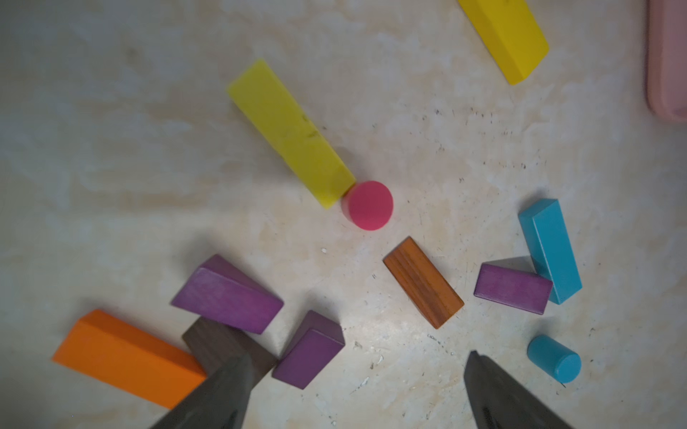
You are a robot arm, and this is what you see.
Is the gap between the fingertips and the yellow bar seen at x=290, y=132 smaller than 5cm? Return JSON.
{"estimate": false}
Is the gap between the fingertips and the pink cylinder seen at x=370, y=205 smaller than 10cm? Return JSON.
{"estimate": true}
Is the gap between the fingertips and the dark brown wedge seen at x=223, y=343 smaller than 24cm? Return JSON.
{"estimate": true}
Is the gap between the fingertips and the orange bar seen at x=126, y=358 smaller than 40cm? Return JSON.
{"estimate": true}
